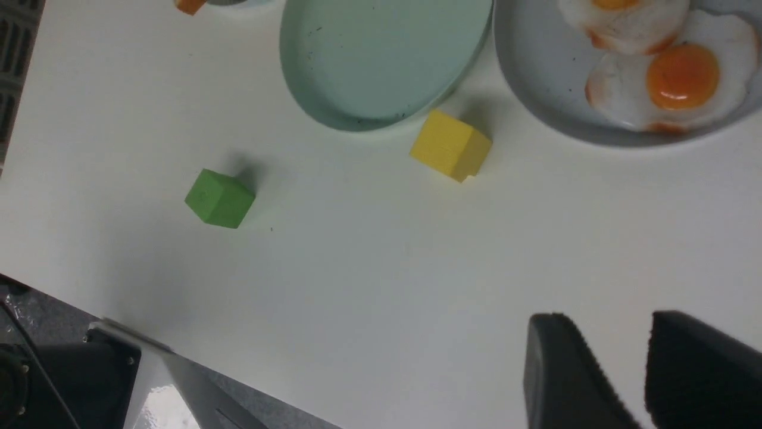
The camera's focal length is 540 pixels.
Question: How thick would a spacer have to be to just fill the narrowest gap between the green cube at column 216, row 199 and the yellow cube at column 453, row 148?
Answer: 6.6 inches

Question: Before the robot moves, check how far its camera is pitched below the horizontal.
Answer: 58°

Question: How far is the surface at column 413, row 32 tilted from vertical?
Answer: 90°

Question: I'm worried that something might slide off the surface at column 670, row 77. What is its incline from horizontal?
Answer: 5°

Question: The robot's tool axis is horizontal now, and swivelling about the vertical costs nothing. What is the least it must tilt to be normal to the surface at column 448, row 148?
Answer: 89°

